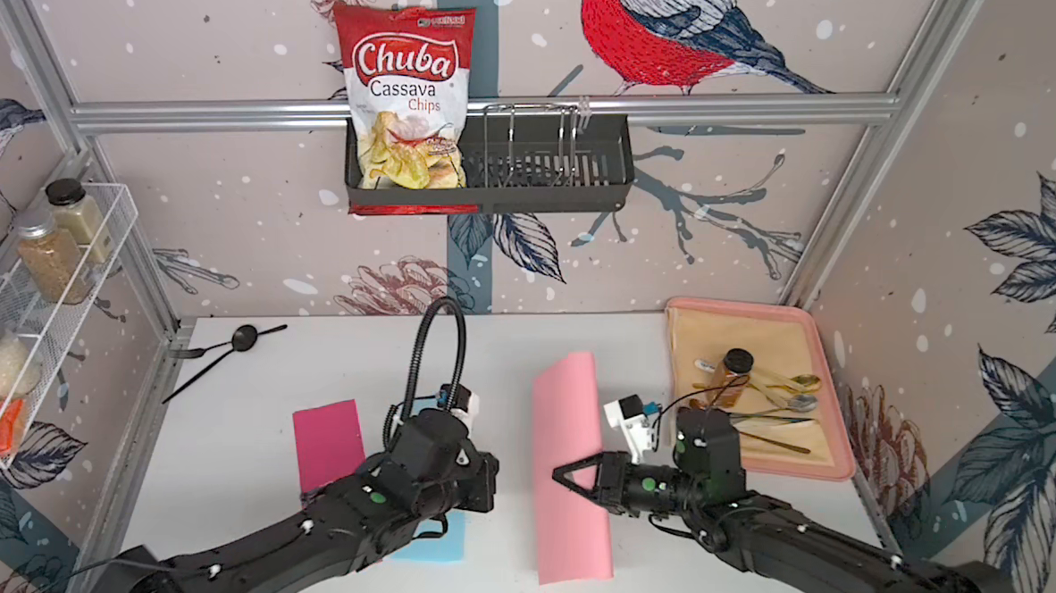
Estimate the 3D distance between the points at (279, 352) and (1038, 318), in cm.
109.7
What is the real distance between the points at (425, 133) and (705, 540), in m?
0.605
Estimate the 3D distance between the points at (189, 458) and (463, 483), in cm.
53.4
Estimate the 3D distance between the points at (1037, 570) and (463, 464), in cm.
68.1
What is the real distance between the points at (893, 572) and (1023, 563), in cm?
44.7
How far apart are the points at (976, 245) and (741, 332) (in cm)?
40.2
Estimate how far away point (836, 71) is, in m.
0.927
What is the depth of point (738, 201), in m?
1.121
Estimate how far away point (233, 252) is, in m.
1.124
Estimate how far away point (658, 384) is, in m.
1.143
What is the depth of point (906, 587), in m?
0.471
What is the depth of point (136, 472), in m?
1.049
